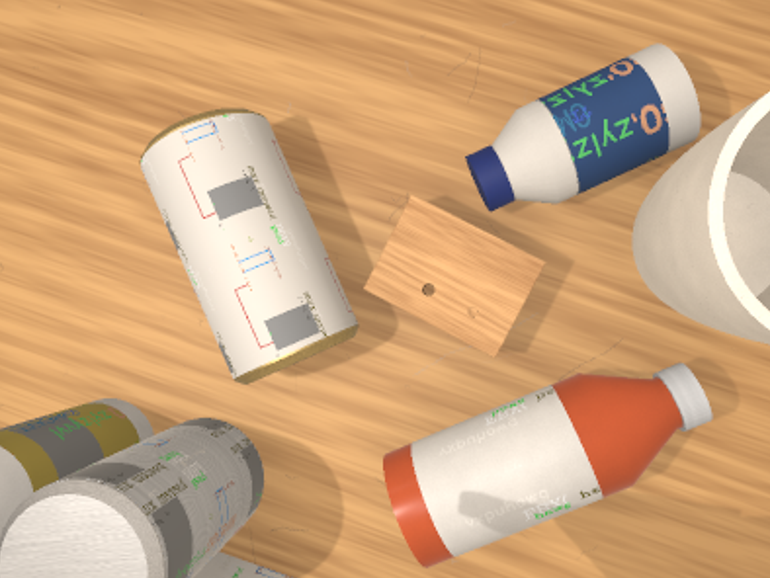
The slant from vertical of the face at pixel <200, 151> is 80°.
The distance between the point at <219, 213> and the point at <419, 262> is 9.5 centimeters.
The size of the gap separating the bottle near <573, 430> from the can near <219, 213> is 6.0 centimeters.
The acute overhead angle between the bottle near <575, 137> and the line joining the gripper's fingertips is 24°.
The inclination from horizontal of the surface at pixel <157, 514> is 89°.
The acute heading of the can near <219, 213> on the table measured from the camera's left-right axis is 66°.
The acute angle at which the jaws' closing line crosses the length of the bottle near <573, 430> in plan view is 23°.
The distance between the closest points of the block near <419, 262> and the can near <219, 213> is 1.0 centimeters.
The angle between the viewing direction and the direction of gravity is 8°.
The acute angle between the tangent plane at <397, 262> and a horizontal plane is 0°.
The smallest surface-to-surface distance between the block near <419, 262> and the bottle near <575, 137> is 1.0 centimeters.
